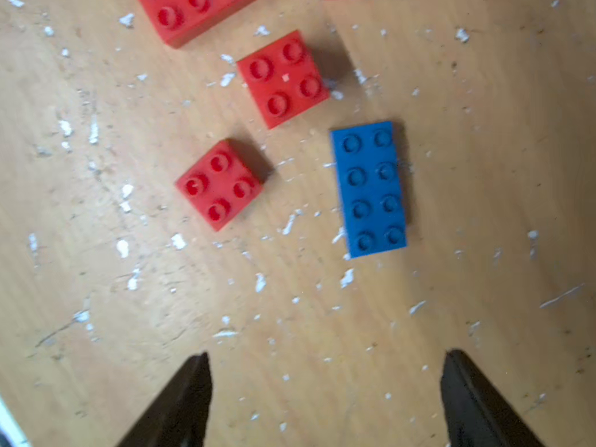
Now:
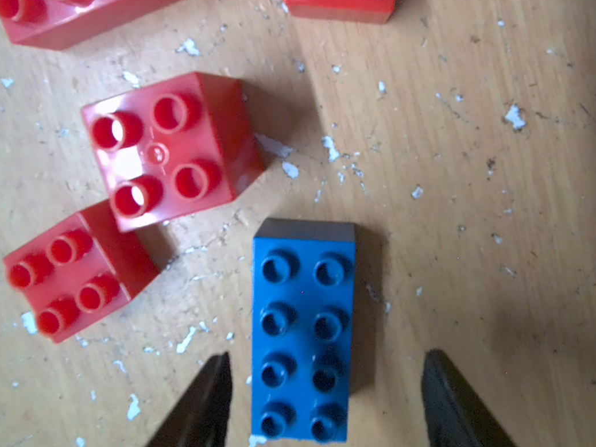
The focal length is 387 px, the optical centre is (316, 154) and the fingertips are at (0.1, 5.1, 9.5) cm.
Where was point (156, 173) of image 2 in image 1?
[287, 88]
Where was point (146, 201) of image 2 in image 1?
[285, 105]
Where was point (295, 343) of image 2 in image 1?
[368, 189]
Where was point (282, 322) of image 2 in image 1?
[359, 176]
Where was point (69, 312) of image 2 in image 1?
[226, 205]
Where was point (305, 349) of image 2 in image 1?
[375, 191]
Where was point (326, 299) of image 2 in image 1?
[382, 156]
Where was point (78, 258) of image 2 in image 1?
[228, 167]
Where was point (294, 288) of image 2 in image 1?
[362, 155]
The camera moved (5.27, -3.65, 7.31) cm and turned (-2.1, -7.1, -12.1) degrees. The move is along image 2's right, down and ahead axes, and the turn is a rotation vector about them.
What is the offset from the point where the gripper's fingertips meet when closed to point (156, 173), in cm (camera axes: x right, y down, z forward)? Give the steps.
In image 1: (287, 88)
Lens distortion: small
Corrected for the turn = (287, 88) rotated by (2.1, 7.1, 12.1) degrees = (351, 74)
Shift in x = 351 - 156 = 195 px
Pixels from centre = 351 - 316 = 35 px
Depth = (focal length × move right - pixels from centre × move ahead) / shift = (387 × 5.27 - 35 × 7.31) / 195 = (2039.49 - 255.85) / 195 = 1783.64 / 195 = 9.1 cm
Right of the camera = (x - centre x) × depth / focal length = (156 - 316) × 9.1 / 387 = -3.8 cm
Down from the camera = (y - centre y) × depth / focal length = (173 - 154) × 9.1 / 387 = 0.4 cm
From the fingertips = (right, down, depth) - fingertips = (-3.8, 0.4, 9.1) - (0.1, 5.1, 9.5) = (-3.9, -4.7, -0.4) cm
Between the fingers? no
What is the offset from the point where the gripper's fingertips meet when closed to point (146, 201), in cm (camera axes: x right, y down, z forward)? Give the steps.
In image 1: (285, 105)
Lens distortion: small
Corrected for the turn = (285, 105) rotated by (2.1, 7.1, 12.1) degrees = (345, 90)
Shift in x = 345 - 146 = 199 px
Pixels from centre = 345 - 316 = 29 px
Depth = (focal length × move right - pixels from centre × move ahead) / shift = (387 × 5.27 - 29 × 7.31) / 199 = (2039.49 - 211.99) / 199 = 1827.5 / 199 = 9.2 cm
Right of the camera = (x - centre x) × depth / focal length = (146 - 316) × 9.2 / 387 = -4.0 cm
Down from the camera = (y - centre y) × depth / focal length = (201 - 154) × 9.2 / 387 = 1.1 cm
From the fingertips = (right, down, depth) - fingertips = (-4.0, 1.1, 9.2) - (0.1, 5.1, 9.5) = (-4.1, -4.0, -0.3) cm
Between the fingers? no
